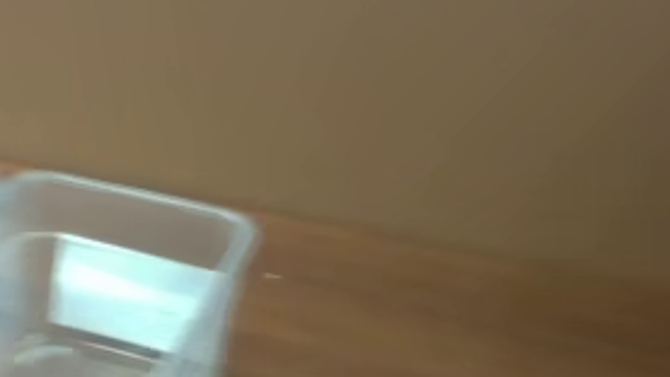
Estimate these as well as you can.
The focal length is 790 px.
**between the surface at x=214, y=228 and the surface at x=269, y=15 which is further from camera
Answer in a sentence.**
The surface at x=269, y=15 is the more distant one.

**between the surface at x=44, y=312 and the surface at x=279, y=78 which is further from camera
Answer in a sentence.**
The surface at x=279, y=78 is the more distant one.

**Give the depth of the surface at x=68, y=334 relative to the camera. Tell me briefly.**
About 428 millimetres.

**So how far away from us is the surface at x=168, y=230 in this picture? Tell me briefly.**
Approximately 405 millimetres.

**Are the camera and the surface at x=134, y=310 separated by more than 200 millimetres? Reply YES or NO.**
YES

